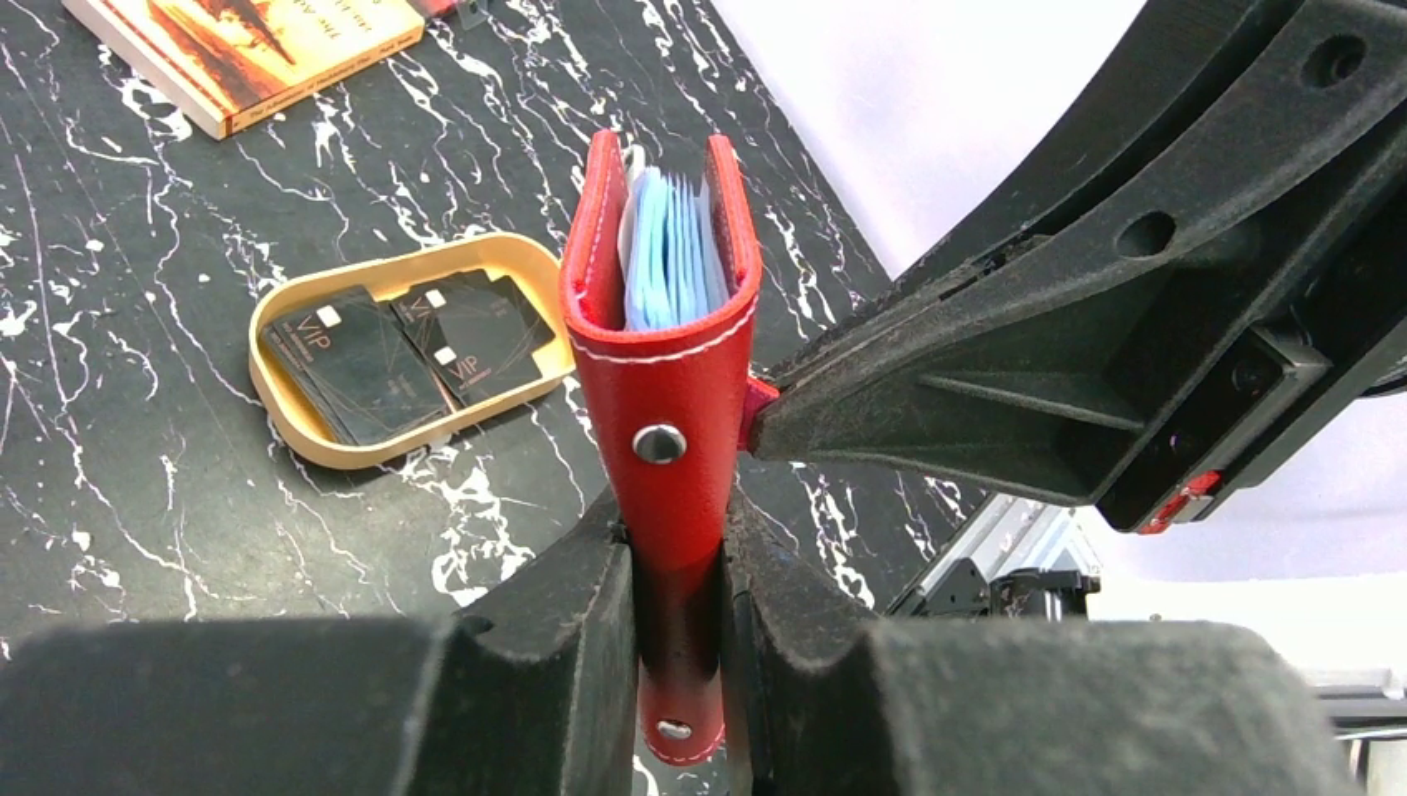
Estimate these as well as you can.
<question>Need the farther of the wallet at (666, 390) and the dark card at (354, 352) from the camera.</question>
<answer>dark card</answer>
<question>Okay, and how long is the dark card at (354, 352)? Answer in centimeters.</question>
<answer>8.4</answer>
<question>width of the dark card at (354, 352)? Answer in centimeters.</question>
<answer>5.4</answer>
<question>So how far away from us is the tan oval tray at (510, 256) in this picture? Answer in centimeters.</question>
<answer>47.1</answer>
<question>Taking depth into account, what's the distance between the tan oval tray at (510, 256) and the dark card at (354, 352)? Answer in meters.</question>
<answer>0.124</answer>
